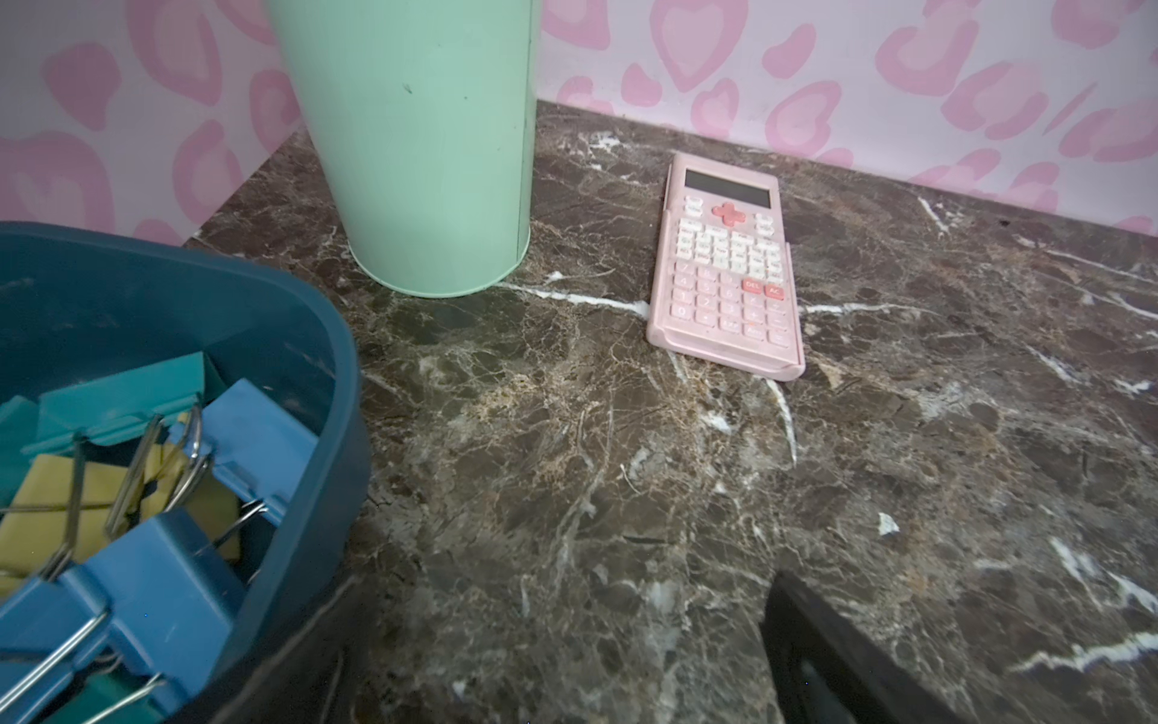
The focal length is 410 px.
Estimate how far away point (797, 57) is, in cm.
31.1
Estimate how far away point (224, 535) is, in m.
0.14
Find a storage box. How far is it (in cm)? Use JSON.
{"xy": [342, 401], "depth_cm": 11.2}
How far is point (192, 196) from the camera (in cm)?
25.9
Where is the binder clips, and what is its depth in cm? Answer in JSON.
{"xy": [157, 452], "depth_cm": 14.6}
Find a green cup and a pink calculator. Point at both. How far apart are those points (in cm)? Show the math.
Green cup: pixel (426, 156), depth ≈ 15.5 cm
Pink calculator: pixel (727, 269), depth ≈ 23.3 cm
Offset across the image ≈ 14.8 cm
Depth offset = 23.3 − 15.5 = 7.8 cm
Distance = √(offset across the image² + depth offset²) = √(14.8² + 7.8²) = 16.7 cm
